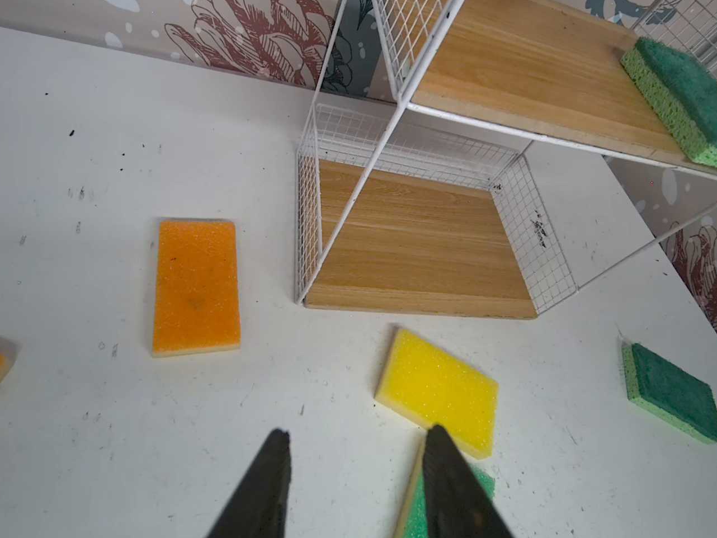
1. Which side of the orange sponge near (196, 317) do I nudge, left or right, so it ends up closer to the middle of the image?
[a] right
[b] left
b
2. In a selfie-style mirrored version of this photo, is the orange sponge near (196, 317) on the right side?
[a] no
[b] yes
b
